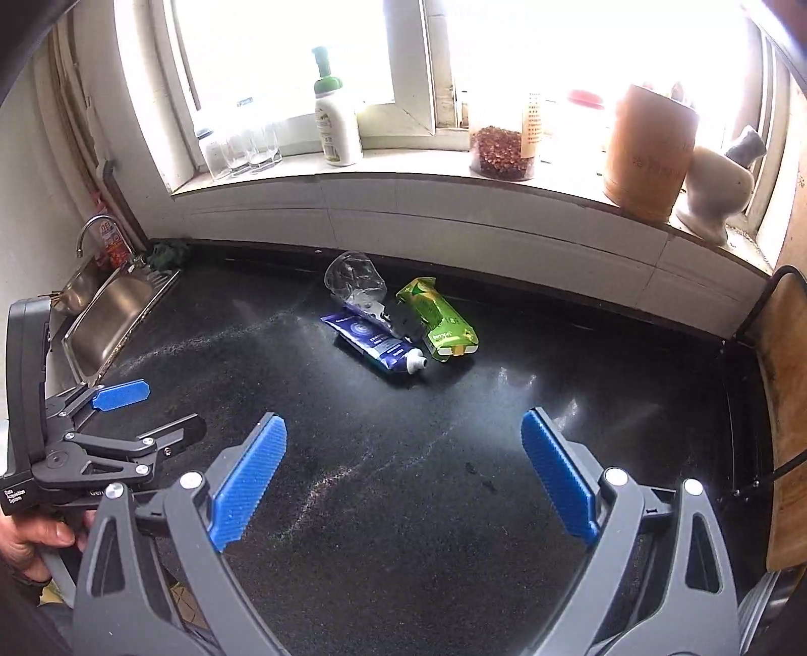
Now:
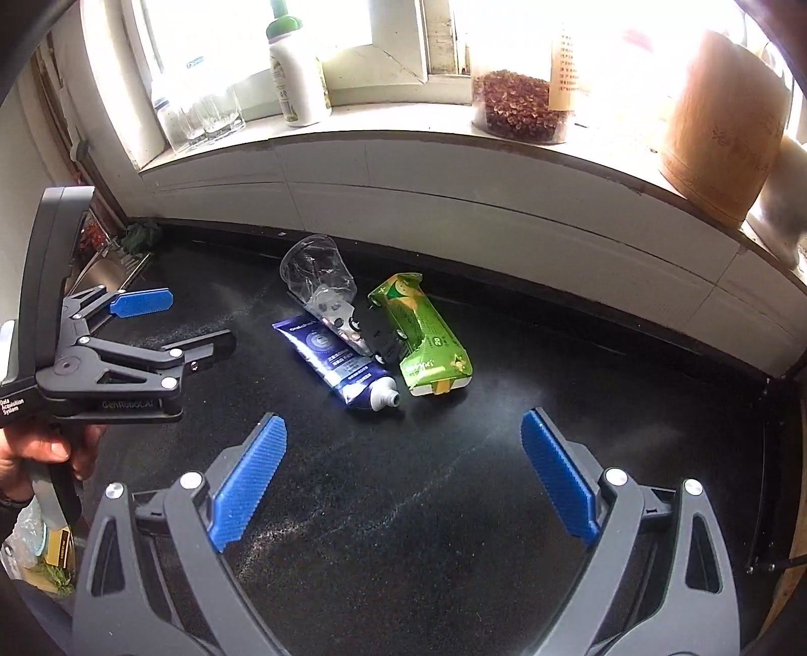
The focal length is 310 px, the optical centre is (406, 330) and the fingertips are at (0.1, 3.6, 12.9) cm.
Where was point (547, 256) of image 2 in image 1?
[527, 259]
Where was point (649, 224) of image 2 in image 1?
[596, 228]
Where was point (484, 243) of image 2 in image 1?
[481, 253]
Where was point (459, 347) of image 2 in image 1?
[467, 325]
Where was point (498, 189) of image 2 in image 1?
[490, 214]
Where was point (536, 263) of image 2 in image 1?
[521, 266]
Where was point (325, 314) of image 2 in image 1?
[361, 310]
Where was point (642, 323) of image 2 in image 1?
[603, 303]
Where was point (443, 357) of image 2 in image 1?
[457, 330]
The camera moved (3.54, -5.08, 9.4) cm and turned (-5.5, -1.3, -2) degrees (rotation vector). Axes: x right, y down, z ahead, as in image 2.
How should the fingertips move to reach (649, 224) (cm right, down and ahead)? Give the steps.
Same point in image 1: (596, 228)
Lens distortion: too large to triangulate
Depth by eye ≈ 17.0 cm
Right of the camera ≈ 18.4 cm
Down from the camera ≈ -8.0 cm
From the fingertips = (right, down, depth) - fingertips = (18.4, -8.0, 17.0) - (0.1, 3.6, 12.9) = (18.3, -11.6, 4.1) cm
Would the fingertips close on that exact spot? no
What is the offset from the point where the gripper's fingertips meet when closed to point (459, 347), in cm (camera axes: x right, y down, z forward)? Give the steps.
Same point in image 1: (467, 325)
Lens distortion: small
Without the rotation = (467, 325) rotated by (5.5, 1.3, 2) degrees = (475, 297)
Shift in y = 297 - 347 = -50 px
Pixels from centre = 297 - 330 = -33 px
Depth = (focal length * move down - pixels from centre * move ahead) / shift = (310 * (-5.08) - (-33) * 9.4) / (-50) = (-1574.8 - (-310.2)) / (-50) = -1264.6 / (-50) = 25.3 cm
Right of the camera = (x - centre x) * depth / focal length = (459 - 406) * 25.3 / 310 = 4.3 cm
Down from the camera = (y - centre y) * depth / focal length = (347 - 330) * 25.3 / 310 = 1.4 cm
From the fingertips = (right, down, depth) - fingertips = (4.3, 1.4, 25.3) - (0.1, 3.6, 12.9) = (4.2, -2.2, 12.4) cm
Would the fingertips close on that exact spot? no
